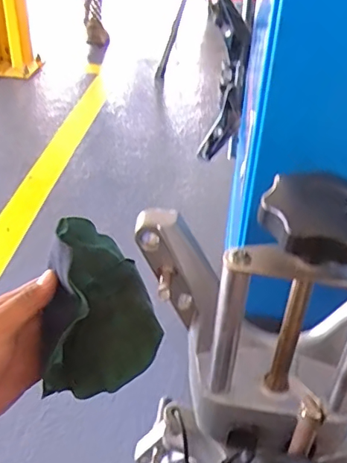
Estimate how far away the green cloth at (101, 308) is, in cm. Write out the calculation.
Edge pixels: (81, 217), (81, 400)
Real size: about 15.5 cm
Apparent size = 400 - 217 = 183 px
Focal length: about 510 px
Distance from the camera = focal length * real size / apparent size = 510 * 15.5 / 183 = 43.2 cm
